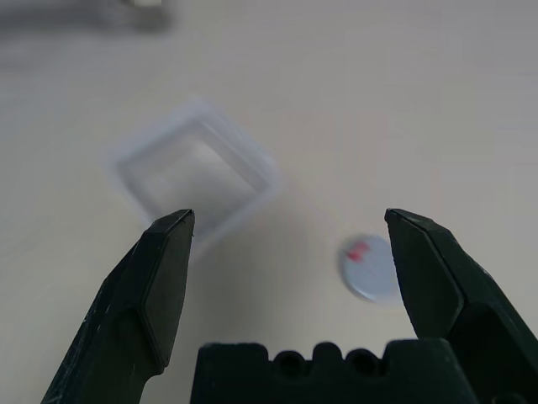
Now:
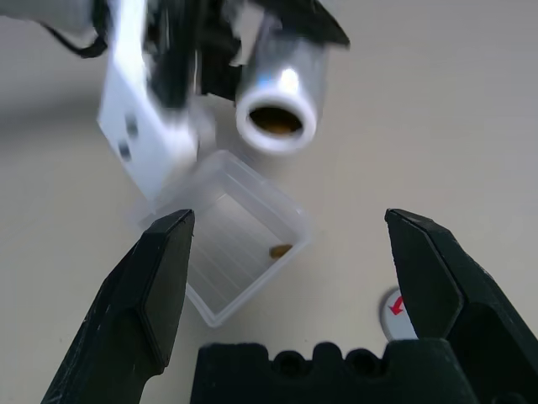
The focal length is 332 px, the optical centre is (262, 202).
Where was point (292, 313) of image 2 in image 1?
[255, 255]
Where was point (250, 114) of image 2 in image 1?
moved
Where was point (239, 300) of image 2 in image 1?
[206, 241]
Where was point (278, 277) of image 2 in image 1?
[245, 222]
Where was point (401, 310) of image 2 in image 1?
[361, 258]
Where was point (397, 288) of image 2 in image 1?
[357, 237]
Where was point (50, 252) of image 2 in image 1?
[27, 190]
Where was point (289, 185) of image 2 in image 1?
[265, 134]
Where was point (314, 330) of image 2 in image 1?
[275, 271]
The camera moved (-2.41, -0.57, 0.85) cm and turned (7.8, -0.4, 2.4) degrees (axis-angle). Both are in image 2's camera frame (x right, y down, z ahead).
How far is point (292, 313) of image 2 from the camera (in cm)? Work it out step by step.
Same point in image 1: (255, 255)
Lens distortion: small
Corrected for the turn = (255, 255) rotated by (-7.8, 0.4, -2.4) degrees = (260, 303)
Disparity in x = 260 - 292 = -32 px
Pixels from centre = 260 - 262 = -2 px
Depth = (focal length * move right - pixels from centre * move ahead) / disparity = (332 * (-2.41) - (-2) * 0.85) / (-32) = (-800.12 - (-1.7)) / (-32) = -798.42 / (-32) = 25.0 cm
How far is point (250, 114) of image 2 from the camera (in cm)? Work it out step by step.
Same point in image 1: it moved, so can't triangulate
Depth by eye: about 21.5 cm
